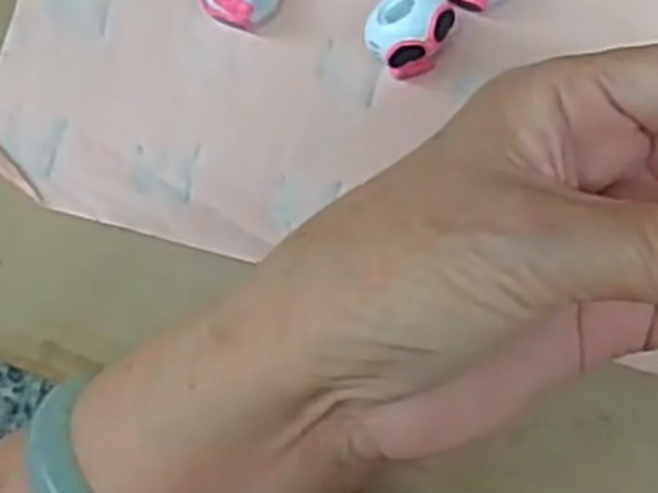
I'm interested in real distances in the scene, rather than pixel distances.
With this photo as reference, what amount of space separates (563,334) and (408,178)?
2.09 inches

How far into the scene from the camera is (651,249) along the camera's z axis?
186 mm

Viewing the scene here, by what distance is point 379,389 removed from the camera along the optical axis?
0.211 metres

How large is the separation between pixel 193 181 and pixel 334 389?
11.3 centimetres

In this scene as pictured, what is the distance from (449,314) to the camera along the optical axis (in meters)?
0.195

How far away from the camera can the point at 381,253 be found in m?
0.199

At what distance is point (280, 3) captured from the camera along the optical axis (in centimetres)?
30.0

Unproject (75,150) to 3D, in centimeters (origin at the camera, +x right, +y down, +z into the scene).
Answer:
(-7.6, -2.9, 30.8)

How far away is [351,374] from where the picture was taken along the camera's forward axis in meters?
0.207

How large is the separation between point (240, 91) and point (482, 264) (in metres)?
0.136

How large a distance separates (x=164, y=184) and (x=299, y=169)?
0.041 metres

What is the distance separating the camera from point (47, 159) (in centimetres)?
30.8

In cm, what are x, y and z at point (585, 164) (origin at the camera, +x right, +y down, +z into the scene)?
(5.5, -1.8, 21.6)

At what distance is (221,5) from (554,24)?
9.6 centimetres

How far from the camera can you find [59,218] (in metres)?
0.304

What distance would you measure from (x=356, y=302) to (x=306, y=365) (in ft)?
0.060

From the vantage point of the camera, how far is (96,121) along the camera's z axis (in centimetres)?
30.9

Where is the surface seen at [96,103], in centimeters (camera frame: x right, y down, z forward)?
(-7.0, -4.4, 30.9)
